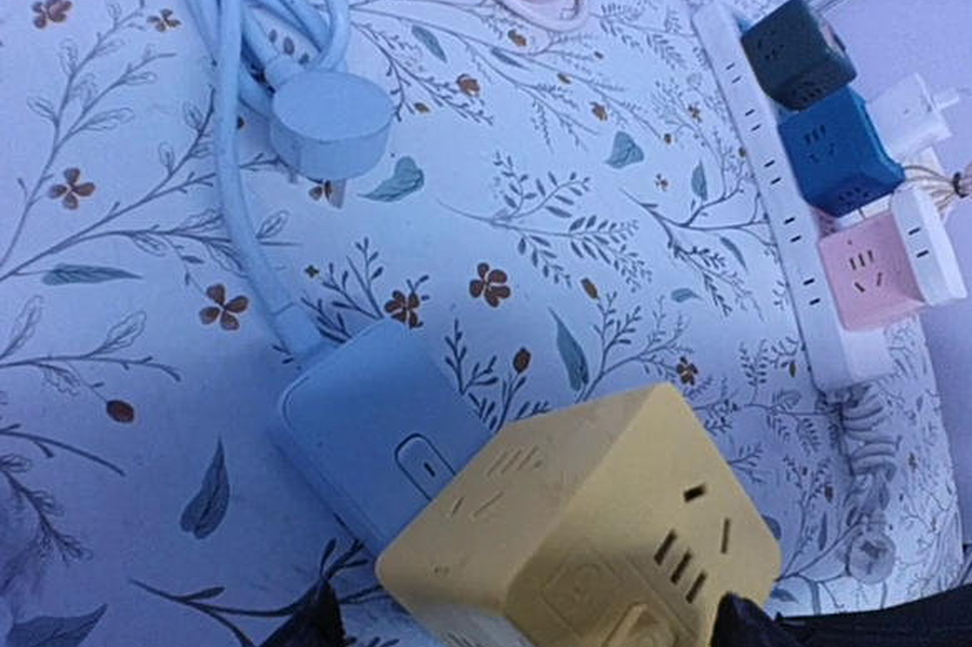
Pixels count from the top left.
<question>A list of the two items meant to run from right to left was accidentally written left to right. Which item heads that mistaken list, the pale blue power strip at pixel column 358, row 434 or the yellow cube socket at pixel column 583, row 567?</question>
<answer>the pale blue power strip</answer>
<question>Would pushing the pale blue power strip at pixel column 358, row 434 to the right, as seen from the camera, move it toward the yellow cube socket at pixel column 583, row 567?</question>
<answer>yes</answer>
